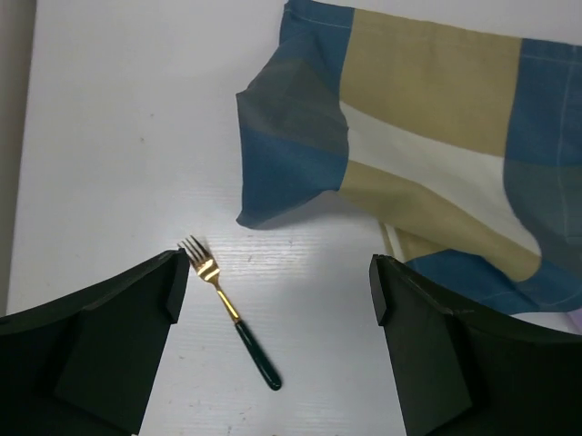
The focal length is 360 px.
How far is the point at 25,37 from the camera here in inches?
18.34

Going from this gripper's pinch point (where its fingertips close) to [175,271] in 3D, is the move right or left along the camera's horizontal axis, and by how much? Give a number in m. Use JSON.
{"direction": "left", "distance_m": 0.041}

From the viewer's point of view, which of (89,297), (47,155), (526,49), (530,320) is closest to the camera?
(89,297)

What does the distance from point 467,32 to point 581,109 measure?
6.00 inches

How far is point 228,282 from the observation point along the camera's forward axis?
1.316 ft

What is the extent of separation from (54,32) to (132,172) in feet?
0.725

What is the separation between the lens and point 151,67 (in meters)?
0.438

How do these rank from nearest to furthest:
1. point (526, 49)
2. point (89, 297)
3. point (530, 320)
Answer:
1. point (89, 297)
2. point (530, 320)
3. point (526, 49)

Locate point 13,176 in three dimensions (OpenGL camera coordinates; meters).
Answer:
(-0.348, 0.056, -0.442)

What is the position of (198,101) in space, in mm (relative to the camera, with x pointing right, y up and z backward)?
(-111, 144, -428)

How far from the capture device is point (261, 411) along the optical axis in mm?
383

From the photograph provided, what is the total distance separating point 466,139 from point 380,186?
0.200 meters

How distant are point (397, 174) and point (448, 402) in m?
0.205

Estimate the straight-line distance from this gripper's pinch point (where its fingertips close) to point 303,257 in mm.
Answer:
251

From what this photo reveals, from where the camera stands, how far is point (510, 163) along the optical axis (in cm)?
39.1

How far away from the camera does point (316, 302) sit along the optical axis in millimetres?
392

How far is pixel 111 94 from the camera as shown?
0.438 metres

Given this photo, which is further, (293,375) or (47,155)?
(47,155)

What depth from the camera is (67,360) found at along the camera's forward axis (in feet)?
0.251

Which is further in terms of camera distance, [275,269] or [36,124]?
[36,124]

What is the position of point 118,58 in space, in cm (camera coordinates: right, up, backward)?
(-21.6, 20.4, -44.3)

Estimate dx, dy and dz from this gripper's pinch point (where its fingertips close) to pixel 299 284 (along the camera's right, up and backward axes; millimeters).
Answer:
(16, -53, -246)

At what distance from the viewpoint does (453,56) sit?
16.10 inches

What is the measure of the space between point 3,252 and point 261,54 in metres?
0.390

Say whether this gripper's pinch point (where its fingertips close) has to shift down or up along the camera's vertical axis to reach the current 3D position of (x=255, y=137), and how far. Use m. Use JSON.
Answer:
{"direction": "up", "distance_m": 0.076}

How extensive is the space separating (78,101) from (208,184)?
202 mm

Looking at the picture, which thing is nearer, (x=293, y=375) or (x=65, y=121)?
(x=293, y=375)
